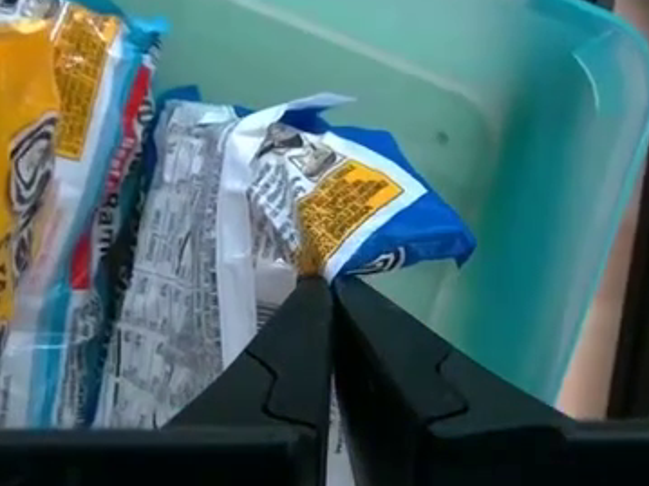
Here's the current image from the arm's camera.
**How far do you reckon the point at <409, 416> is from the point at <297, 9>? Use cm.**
15.7 centimetres.

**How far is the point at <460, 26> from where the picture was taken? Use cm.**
18.6 centimetres.

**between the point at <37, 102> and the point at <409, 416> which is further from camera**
The point at <37, 102>.

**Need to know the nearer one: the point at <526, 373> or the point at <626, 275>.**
The point at <526, 373>.

